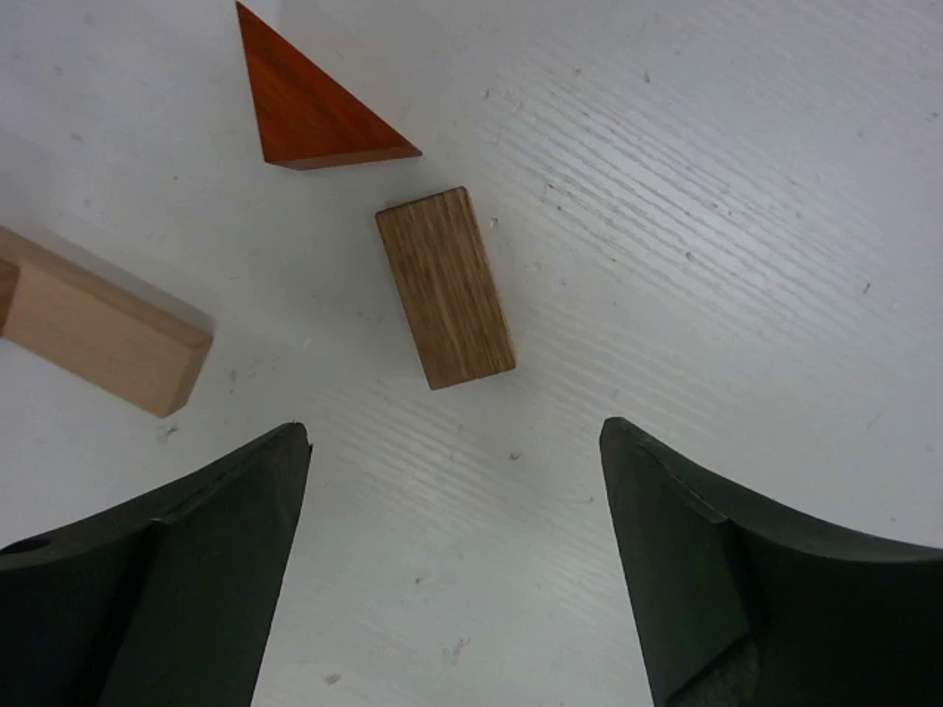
est. length of the brown wood block at <430, 234> (metres) ... 0.057
breadth of the brown wood block at <430, 234> (metres) ... 0.028
